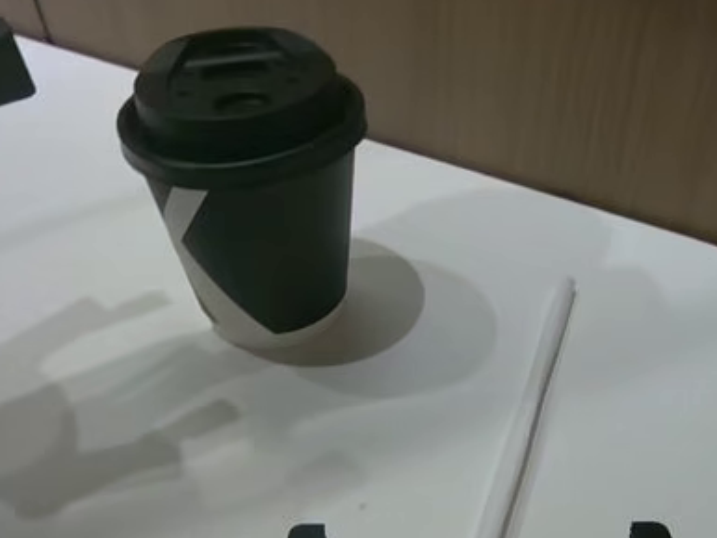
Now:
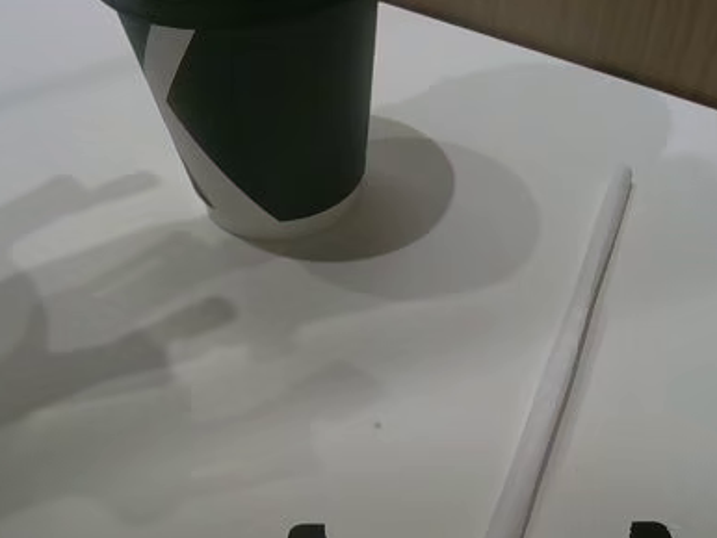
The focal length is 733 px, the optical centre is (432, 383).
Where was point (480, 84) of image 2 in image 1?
[445, 208]
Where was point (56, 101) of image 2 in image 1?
[79, 233]
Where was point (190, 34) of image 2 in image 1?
[204, 193]
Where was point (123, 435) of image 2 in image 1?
[143, 520]
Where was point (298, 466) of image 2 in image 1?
out of view
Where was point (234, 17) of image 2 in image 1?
[239, 181]
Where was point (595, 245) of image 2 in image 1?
[544, 345]
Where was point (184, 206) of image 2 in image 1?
[192, 322]
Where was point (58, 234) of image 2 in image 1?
[83, 349]
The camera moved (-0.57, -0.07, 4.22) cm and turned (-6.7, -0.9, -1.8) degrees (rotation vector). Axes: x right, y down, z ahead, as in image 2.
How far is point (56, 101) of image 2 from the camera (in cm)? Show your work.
Match in image 1: (79, 233)
Lens distortion: small
With the camera's turn undone = (79, 233) rotated by (6.7, 0.9, 1.8) degrees = (88, 131)
Parallax in x = 88 - 56 = 32 px
Pixels from centre = 88 - 432 = -344 px
Depth = (focal length * move right - pixels from centre * move ahead) / parallax = (733 * (-0.57) - (-344) * 4.22) / 32 = (-417.81 - (-1451.68)) / 32 = 1033.87 / 32 = 32.3 cm
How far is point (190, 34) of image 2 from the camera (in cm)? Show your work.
Match in image 1: (204, 193)
Lens distortion: small
With the camera's turn undone = (204, 193) rotated by (6.7, 0.9, 1.8) degrees = (216, 92)
Parallax in y = 92 - 34 = 58 px
Pixels from centre = 92 - 383 = -291 px
Depth = (focal length * move down - pixels from centre * move ahead) / parallax = (733 * (-0.07) - (-291) * 4.22) / 58 = (-51.31 - (-1228.02)) / 58 = 1176.71 / 58 = 20.3 cm
